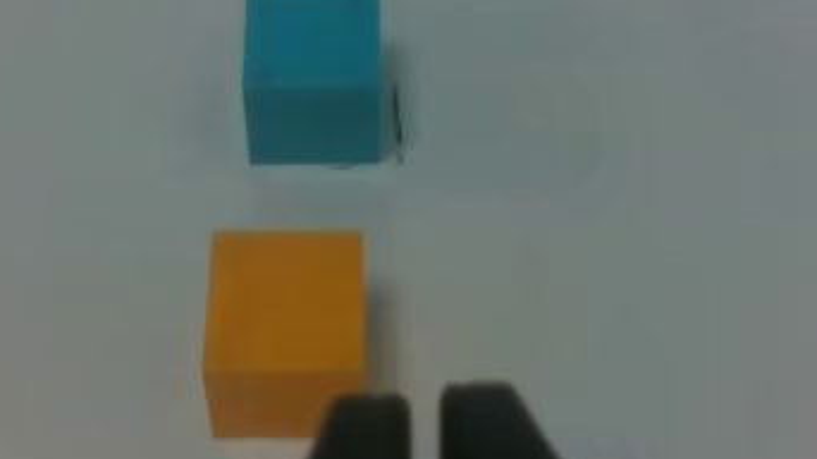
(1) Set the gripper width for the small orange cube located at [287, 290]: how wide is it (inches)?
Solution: 1.6 inches
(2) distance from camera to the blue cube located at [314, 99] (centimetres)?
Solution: 41.9 centimetres
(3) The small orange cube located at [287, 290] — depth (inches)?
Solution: 14.7 inches
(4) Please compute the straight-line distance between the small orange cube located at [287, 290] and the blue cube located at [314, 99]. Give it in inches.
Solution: 2.7 inches
